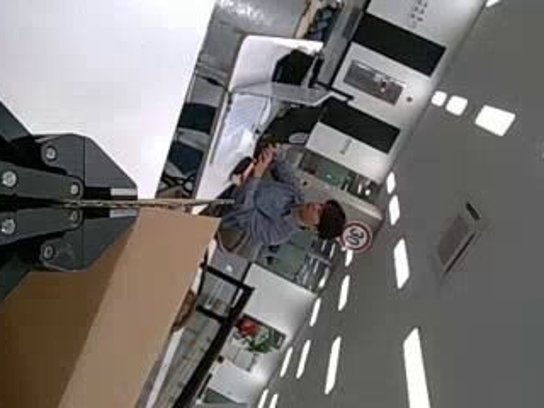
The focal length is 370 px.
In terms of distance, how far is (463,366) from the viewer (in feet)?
9.630

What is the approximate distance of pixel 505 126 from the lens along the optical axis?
426.1 cm

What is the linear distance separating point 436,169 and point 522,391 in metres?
4.555

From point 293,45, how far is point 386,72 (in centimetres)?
955.5

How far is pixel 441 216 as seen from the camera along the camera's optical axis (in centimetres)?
496.4

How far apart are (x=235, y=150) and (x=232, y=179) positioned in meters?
0.184

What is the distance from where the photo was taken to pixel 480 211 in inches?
153.81

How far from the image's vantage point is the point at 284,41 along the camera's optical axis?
4.161 feet

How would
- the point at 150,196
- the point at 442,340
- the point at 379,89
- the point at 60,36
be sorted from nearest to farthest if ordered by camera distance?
1. the point at 60,36
2. the point at 150,196
3. the point at 442,340
4. the point at 379,89

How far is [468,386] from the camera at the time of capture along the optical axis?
276.0 centimetres

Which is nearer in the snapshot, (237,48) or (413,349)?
(237,48)

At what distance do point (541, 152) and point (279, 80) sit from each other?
9.896ft

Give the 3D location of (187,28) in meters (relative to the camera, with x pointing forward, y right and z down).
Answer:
(0.462, -0.105, -0.221)

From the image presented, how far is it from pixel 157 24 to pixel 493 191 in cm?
421.6

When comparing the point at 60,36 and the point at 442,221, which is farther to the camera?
the point at 442,221

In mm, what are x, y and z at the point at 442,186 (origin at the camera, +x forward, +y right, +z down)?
(5491, 2597, -273)

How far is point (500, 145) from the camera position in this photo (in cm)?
420.8

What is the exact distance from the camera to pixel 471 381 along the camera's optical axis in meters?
2.756

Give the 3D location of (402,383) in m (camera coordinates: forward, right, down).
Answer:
(3.854, 1.385, 1.913)

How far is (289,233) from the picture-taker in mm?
2083

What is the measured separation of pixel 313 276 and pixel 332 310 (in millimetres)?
3467

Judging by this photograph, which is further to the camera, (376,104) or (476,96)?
(376,104)

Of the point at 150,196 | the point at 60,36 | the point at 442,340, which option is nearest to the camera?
the point at 60,36
